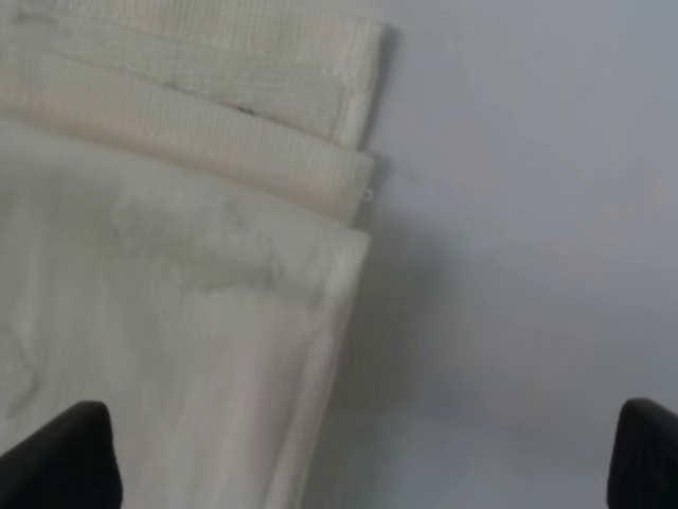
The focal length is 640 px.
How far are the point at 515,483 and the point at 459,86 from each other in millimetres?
107

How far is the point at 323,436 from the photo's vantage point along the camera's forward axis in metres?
0.176

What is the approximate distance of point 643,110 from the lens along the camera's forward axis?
156 mm

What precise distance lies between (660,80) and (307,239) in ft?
0.305

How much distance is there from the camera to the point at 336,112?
15.8cm

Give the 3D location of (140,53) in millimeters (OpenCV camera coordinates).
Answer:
(-48, -50, 157)

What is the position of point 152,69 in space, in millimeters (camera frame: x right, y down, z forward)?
(-45, -47, 158)

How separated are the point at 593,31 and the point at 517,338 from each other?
7.8 centimetres

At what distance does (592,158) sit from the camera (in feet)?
0.521

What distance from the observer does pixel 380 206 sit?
163 millimetres

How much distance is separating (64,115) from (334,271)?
0.256 ft

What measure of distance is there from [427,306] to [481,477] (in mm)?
50

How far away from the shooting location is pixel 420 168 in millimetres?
161

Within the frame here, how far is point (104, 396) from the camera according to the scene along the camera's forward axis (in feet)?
0.571

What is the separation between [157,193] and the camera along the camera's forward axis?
0.156 metres

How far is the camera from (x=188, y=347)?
6.68 inches

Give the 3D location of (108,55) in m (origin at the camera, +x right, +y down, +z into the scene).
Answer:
(-0.056, -0.050, 0.158)

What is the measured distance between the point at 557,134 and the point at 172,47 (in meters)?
0.097
